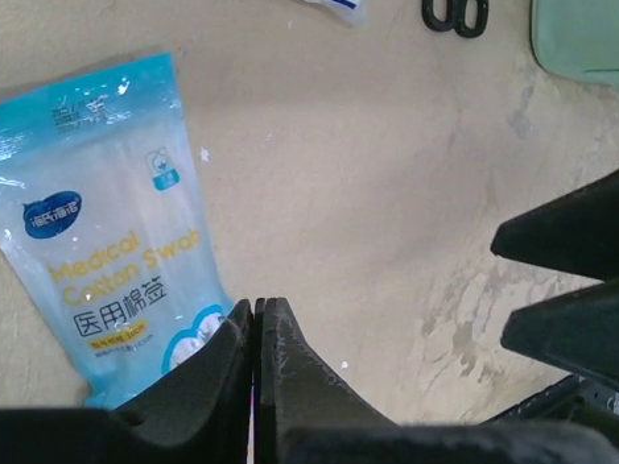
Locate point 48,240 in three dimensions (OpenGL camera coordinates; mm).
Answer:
(-100, -3, -215)

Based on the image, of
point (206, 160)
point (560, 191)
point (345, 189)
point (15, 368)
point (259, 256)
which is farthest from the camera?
point (560, 191)

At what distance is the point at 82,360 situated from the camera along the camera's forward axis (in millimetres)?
238

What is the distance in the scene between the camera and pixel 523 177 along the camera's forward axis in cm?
44.8

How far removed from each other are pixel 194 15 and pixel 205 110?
0.042 meters

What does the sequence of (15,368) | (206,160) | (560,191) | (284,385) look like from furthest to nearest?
(560,191)
(206,160)
(15,368)
(284,385)

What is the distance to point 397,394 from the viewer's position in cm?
39.6

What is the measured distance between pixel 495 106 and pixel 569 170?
0.131 metres

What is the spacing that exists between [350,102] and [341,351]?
15.0cm

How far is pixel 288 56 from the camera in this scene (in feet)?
0.938

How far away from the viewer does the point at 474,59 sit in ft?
1.254

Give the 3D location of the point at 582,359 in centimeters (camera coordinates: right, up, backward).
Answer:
(7.7, -3.6, -16.3)

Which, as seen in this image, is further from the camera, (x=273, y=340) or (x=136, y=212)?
(x=136, y=212)

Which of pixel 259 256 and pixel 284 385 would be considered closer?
pixel 284 385

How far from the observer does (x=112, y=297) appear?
232 millimetres

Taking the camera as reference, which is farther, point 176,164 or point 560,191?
point 560,191

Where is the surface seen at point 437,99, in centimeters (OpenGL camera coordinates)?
(8.3, 8.6, -36.6)

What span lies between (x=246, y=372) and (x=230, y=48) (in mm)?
199

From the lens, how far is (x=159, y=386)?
0.090 meters

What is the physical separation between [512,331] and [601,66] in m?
0.318

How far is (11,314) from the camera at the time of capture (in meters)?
0.224

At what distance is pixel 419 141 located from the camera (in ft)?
1.187

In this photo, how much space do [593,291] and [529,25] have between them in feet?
1.061
